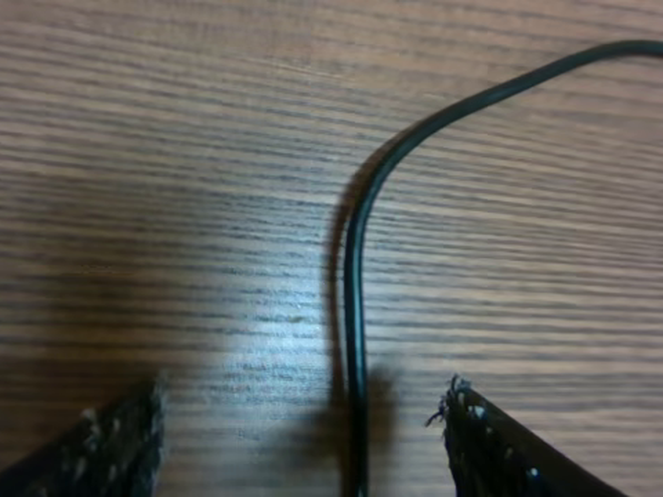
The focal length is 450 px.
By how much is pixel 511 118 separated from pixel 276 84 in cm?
7.5

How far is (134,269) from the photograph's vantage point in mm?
105

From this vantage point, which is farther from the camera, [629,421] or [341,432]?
[629,421]

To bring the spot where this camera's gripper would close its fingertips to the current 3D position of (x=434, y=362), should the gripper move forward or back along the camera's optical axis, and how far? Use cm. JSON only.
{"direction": "forward", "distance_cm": 2.9}

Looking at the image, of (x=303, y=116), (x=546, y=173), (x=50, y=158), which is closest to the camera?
(x=50, y=158)

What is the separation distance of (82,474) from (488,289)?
0.357ft

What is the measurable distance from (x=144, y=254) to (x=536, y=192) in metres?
0.116

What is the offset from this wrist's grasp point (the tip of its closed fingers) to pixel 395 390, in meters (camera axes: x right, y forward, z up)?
(0.022, 0.024, -0.004)

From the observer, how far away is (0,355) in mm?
95

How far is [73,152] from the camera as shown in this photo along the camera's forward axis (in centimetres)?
10.6

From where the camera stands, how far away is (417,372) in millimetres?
122

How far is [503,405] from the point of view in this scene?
0.418 feet

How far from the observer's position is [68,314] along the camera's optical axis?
3.94 inches

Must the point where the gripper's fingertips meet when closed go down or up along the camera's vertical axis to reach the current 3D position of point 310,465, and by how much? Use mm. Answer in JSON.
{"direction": "down", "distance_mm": 20}

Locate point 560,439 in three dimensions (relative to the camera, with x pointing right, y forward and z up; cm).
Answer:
(6.6, 13.1, -5.5)

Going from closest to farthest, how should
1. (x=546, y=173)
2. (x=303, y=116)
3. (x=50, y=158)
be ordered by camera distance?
1. (x=50, y=158)
2. (x=303, y=116)
3. (x=546, y=173)

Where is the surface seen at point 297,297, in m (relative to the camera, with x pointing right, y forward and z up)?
(-0.009, 0.116, -0.013)

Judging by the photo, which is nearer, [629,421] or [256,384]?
[256,384]

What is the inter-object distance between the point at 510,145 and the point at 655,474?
0.109 metres

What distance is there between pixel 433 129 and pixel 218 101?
2.41 inches

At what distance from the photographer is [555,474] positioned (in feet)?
0.201

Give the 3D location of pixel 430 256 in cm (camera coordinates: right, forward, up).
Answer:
(2.8, 12.8, -0.2)

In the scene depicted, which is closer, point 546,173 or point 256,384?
point 256,384

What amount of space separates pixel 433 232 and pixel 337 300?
35 millimetres

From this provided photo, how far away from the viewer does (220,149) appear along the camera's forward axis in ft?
0.381

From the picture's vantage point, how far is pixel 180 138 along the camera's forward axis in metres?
0.114

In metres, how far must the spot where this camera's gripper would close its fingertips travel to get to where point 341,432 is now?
0.024
